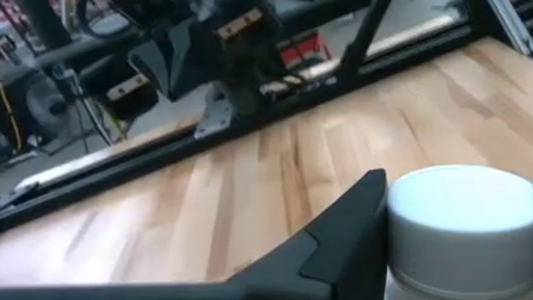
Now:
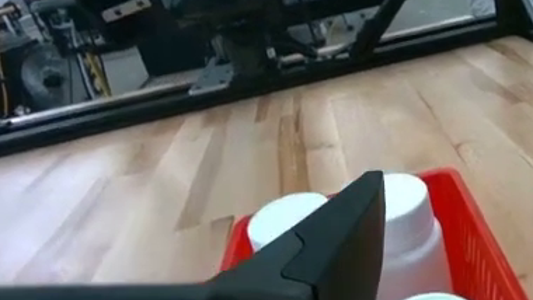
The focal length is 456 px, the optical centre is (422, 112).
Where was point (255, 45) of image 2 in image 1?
[248, 84]
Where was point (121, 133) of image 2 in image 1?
[140, 183]
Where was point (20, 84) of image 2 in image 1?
[27, 114]
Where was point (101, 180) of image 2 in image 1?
[133, 233]
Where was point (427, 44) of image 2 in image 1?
[406, 59]
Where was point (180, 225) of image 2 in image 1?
[209, 273]
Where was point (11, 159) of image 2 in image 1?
[48, 219]
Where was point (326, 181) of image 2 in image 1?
hidden
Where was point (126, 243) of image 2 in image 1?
hidden
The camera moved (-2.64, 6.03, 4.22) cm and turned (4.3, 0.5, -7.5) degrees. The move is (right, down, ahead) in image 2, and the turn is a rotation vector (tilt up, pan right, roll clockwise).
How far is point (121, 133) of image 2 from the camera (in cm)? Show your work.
Match in image 1: (140, 183)
Lens distortion: small
Corrected for the turn = (140, 183) rotated by (-4.3, -0.5, 7.5) degrees = (122, 180)
Parallax in y = 180 - 133 = 47 px
Pixels from centre = 180 - 112 = 68 px
Depth = (focal length * move down - pixels from centre * move ahead) / parallax = (456 * 6.03 - 68 * 4.22) / 47 = (2749.68 - 286.96) / 47 = 2462.72 / 47 = 52.4 cm
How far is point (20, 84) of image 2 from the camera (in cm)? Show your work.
Match in image 1: (27, 114)
Lens distortion: too large to triangulate
Depth ≈ 231.0 cm
